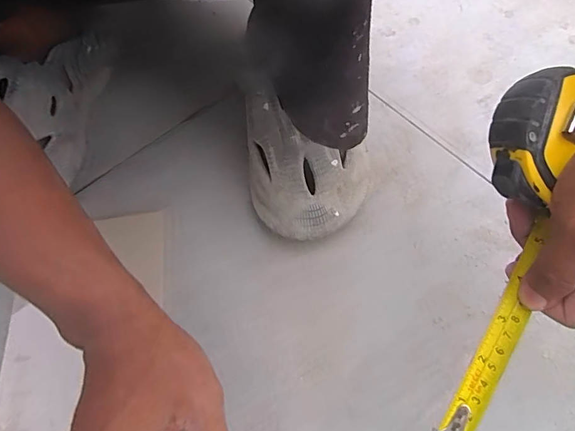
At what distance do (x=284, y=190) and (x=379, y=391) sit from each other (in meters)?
0.18

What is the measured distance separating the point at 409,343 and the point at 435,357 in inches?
0.89

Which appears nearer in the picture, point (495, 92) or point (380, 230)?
point (380, 230)

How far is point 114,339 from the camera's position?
0.26 metres

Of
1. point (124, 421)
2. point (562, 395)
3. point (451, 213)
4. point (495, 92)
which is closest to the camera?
point (124, 421)

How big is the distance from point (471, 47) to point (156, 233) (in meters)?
0.42

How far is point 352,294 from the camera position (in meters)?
0.38

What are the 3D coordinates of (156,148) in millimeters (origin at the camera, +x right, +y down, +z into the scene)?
(-139, -76, 466)

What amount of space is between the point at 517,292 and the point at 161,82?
433 millimetres

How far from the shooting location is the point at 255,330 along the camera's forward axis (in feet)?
1.21

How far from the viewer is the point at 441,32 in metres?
0.49

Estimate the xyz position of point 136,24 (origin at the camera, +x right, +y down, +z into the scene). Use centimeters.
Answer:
(-17.7, -22.9, 49.2)

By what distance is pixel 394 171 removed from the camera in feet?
1.38

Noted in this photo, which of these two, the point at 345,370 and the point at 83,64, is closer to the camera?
the point at 345,370

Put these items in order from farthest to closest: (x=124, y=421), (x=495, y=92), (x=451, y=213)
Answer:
1. (x=495, y=92)
2. (x=451, y=213)
3. (x=124, y=421)

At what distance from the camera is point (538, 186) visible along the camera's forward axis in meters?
0.21

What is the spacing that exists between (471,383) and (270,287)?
0.19m

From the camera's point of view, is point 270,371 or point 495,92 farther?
point 495,92

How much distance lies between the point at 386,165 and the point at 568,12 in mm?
367

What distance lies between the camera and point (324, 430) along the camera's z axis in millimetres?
339

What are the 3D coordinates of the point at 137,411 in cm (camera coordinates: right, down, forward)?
(-7.6, 10.1, 24.8)

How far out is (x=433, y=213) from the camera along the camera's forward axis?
1.313 ft

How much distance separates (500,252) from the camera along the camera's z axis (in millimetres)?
380
